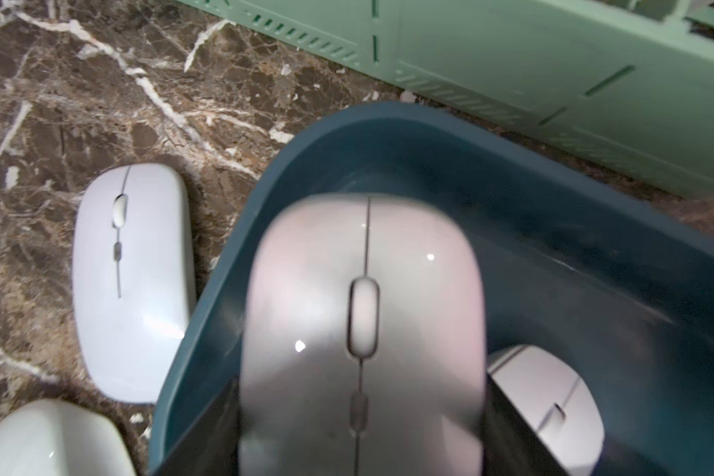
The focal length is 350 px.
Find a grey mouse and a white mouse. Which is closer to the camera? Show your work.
Grey mouse: at (363, 393), depth ≈ 7.7 cm
White mouse: at (134, 253), depth ≈ 16.3 cm
Comparison: 7.7 < 16.3
Closer to the camera: grey mouse
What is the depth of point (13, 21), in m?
0.206
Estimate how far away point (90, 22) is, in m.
0.202
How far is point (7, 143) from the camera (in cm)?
20.1
